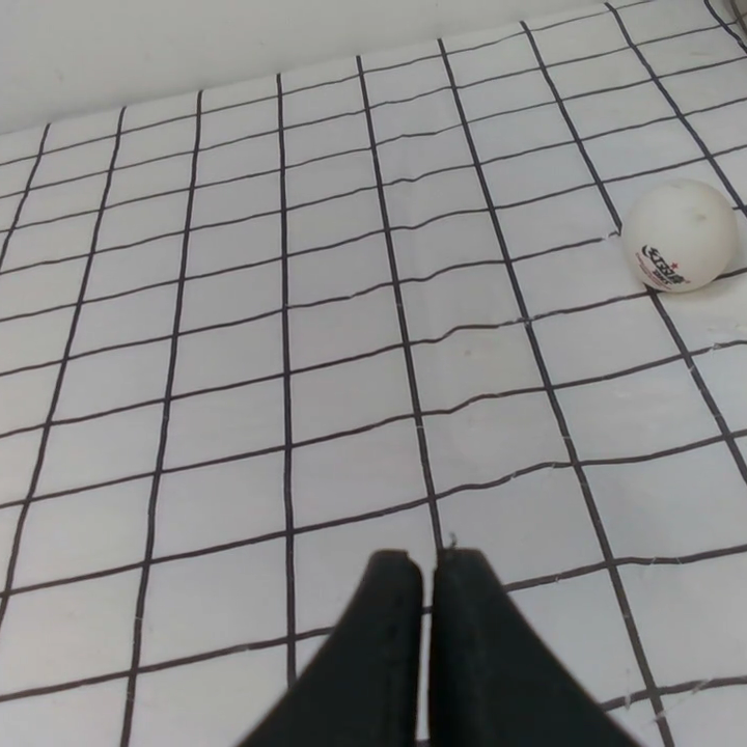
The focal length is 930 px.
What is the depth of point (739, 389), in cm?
30.4
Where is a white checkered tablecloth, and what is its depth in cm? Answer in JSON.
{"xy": [153, 415], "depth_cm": 34.8}
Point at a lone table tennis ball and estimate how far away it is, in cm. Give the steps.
Pixel: (681, 236)
Edges: (624, 254), (736, 217)
Size in pixels = √((736 − 624)² + (254 − 217)²) = 118 px
True size ≈ 3.9 cm
Distance = focal length × true size ÷ size in pixels = 930 × 3.9 ÷ 118 = 30.7 cm
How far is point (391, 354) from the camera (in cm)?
34.8
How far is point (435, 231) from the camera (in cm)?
40.1
